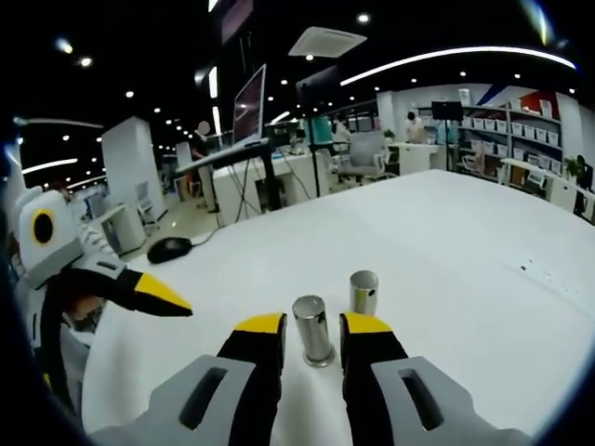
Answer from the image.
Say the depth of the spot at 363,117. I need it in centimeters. 533.4
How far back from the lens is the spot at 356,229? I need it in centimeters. 33.1
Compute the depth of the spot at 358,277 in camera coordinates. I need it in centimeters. 12.5
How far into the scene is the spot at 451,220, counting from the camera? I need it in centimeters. 30.3
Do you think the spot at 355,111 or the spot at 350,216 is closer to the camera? spot at 350,216
